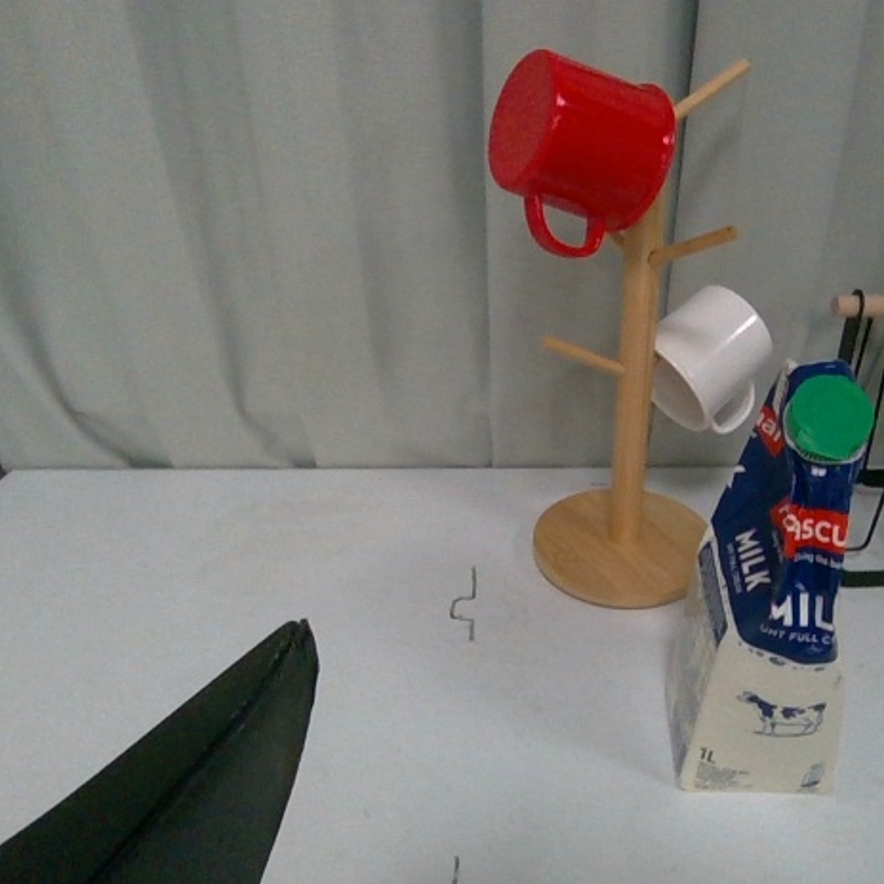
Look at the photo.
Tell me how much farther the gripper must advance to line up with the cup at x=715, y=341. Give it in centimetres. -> 35.1 centimetres
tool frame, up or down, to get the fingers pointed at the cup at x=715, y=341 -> down
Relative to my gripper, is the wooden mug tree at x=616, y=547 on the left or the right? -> right
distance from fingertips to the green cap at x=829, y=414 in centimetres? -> 19.7 centimetres
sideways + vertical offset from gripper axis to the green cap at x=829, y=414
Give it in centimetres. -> right by 9.4 centimetres and down by 4.9 centimetres
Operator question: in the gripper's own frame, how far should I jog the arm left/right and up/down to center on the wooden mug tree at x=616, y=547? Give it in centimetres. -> right by 4.1 centimetres and down by 23.3 centimetres
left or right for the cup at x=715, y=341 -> right
